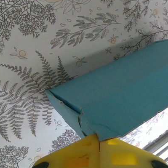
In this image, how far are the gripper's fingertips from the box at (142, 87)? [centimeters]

4.7 cm

